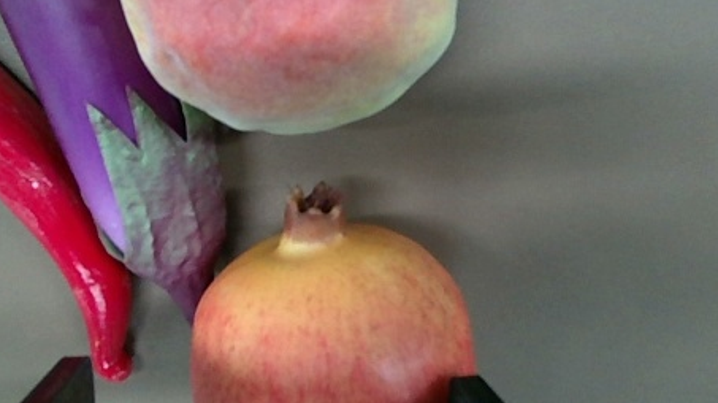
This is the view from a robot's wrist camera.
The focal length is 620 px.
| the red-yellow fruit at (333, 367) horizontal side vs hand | right |
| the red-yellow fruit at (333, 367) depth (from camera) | 133mm |
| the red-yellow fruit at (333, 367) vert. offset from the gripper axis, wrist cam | up 16mm |
